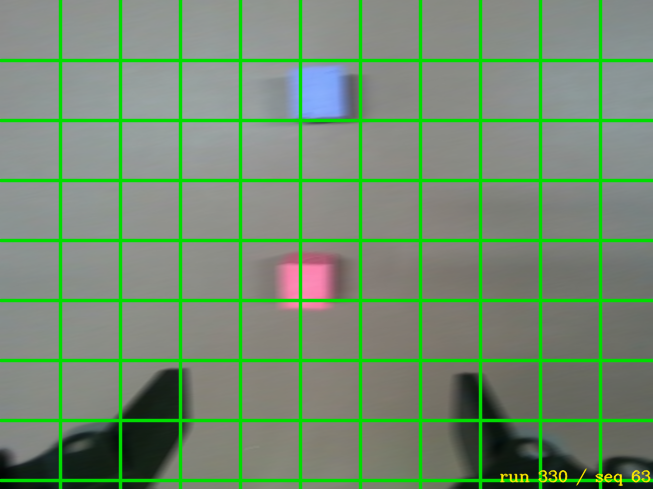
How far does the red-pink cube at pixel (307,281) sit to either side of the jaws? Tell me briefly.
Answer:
45mm left or so.
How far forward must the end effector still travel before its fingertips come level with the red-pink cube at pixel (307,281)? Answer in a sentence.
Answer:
The red-pink cube at pixel (307,281) is 409mm ahead.
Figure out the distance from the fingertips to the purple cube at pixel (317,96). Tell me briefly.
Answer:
My estimate: 436mm.
